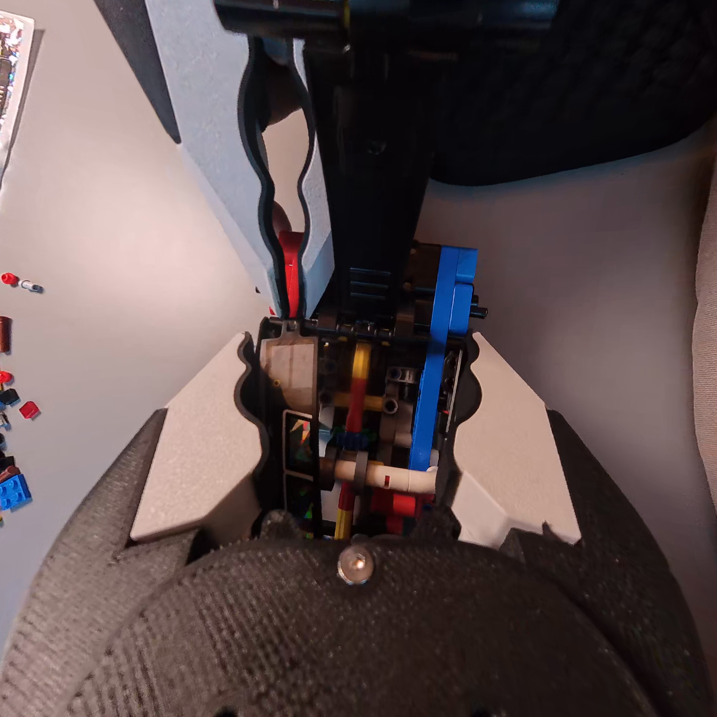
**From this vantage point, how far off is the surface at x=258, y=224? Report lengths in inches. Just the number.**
4.1

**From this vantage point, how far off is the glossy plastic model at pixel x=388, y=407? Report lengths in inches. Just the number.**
5.3

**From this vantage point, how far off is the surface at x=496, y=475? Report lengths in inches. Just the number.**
2.7

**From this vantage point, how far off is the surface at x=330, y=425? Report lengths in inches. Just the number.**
5.9

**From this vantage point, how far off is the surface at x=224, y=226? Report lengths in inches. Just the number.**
4.2

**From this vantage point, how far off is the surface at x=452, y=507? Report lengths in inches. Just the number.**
2.9

